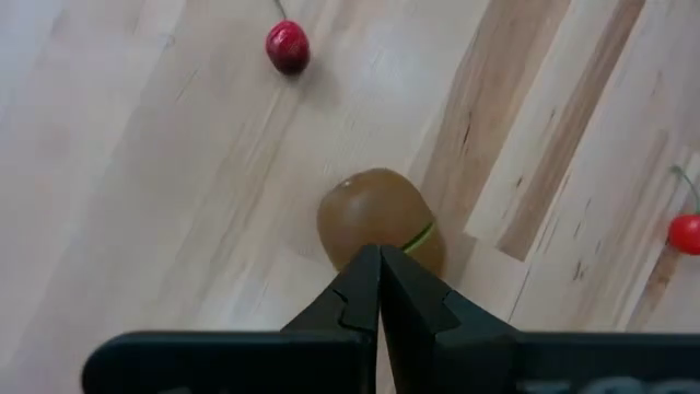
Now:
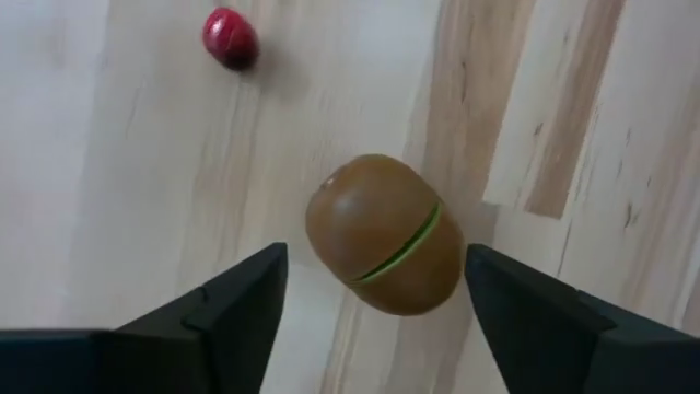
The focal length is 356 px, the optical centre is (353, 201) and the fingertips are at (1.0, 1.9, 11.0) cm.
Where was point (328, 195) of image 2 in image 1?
[343, 194]
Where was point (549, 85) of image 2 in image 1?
[534, 148]
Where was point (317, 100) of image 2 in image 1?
[344, 116]
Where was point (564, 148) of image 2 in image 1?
[537, 202]
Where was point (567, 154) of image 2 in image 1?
[538, 208]
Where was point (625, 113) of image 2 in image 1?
[588, 184]
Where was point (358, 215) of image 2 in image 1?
[365, 217]
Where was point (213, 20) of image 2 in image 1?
[279, 30]
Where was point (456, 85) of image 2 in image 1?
[461, 129]
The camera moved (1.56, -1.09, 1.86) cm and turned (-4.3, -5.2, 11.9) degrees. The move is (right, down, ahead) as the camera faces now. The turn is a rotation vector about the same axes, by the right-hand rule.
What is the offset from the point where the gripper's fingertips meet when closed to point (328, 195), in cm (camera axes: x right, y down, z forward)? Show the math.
Match in image 1: (343, 194)
Lens distortion: small
With the camera's turn undone = (343, 194) rotated by (4.3, 5.2, -11.9) degrees = (371, 166)
Parallax in x = 371 − 328 = 43 px
Pixels from centre = 371 − 353 = 18 px
Depth = (focal length × move right − pixels from centre × move ahead) / parallax = (356 × 1.56 − 18 × 1.86) / 43 = (555.36 − 33.48) / 43 = 521.88 / 43 = 12.1 cm
Right of the camera = (x − centre x) × depth / focal length = (328 − 353) × 12.1 / 356 = -0.8 cm
Down from the camera = (y − centre y) × depth / focal length = (195 − 201) × 12.1 / 356 = -0.2 cm
From the fingertips = (right, down, depth) − fingertips = (-0.8, -0.2, 12.1) − (1.0, 1.9, 11.0) = (-1.8, -2.1, 1.1) cm
Between the fingers? no
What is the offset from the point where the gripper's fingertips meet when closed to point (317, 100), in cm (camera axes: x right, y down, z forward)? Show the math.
Match in image 1: (344, 116)
Lens distortion: small
With the camera's turn undone = (344, 116) rotated by (4.3, 5.2, -11.9) degrees = (356, 88)
Parallax in x = 356 − 317 = 39 px
Pixels from centre = 356 − 353 = 3 px
Depth = (focal length × move right − pixels from centre × move ahead) / parallax = (356 × 1.56 − 3 × 1.86) / 39 = (555.36 − 5.58) / 39 = 549.78 / 39 = 14.1 cm
Right of the camera = (x − centre x) × depth / focal length = (317 − 353) × 14.1 / 356 = -1.4 cm
Down from the camera = (y − centre y) × depth / focal length = (100 − 201) × 14.1 / 356 = -4.0 cm
From the fingertips = (right, down, depth) − fingertips = (-1.4, -4.0, 14.1) − (1.0, 1.9, 11.0) = (-2.4, -5.9, 3.1) cm
Between the fingers? no
